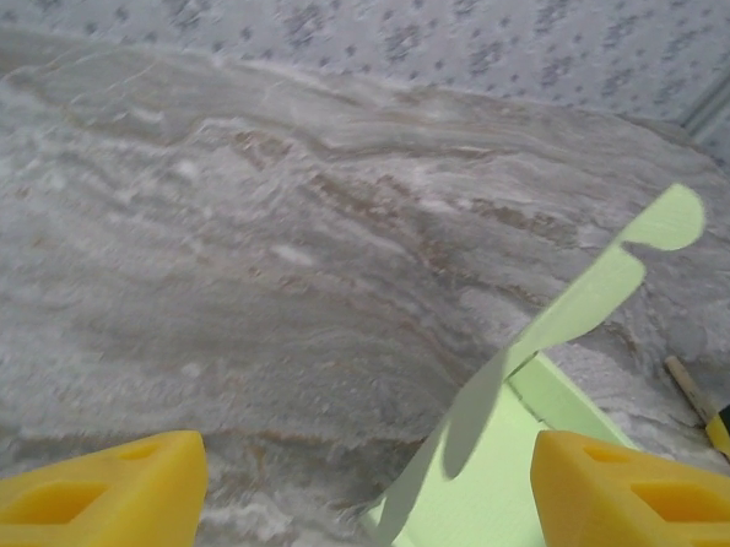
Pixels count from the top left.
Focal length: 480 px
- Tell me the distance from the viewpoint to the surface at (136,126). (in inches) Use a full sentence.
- In this image, the depth of the surface at (136,126) is roughly 15.2 inches.
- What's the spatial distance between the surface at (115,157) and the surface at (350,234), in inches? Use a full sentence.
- The surface at (115,157) and the surface at (350,234) are 7.4 inches apart.
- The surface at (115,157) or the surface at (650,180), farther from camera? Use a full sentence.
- Checking the surface at (115,157) against the surface at (650,180), the farther from the camera turns out to be the surface at (650,180).
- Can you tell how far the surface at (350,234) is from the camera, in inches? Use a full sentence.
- In this image, the depth of the surface at (350,234) is roughly 15.3 inches.
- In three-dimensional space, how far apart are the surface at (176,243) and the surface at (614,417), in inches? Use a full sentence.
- In the real scene, the surface at (176,243) and the surface at (614,417) are separated by 13.6 inches, point to point.
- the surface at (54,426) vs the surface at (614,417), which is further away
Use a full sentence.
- Given the surface at (54,426) and the surface at (614,417), the farther one from the lens is the surface at (614,417).
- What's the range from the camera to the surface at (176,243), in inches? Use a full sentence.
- The z-distance from the camera to the surface at (176,243) is 13.1 inches.
